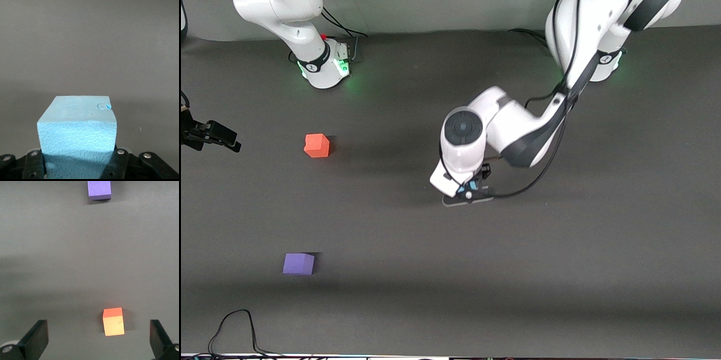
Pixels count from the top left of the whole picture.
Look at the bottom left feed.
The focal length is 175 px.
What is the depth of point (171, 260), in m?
0.556
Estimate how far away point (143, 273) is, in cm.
56.7
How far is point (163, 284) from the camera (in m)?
0.570
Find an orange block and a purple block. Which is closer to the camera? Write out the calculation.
Orange block: at (113, 321), depth ≈ 54.0 cm
Purple block: at (99, 184), depth ≈ 47.1 cm
Depths: 47.1 < 54.0
Closer: purple block
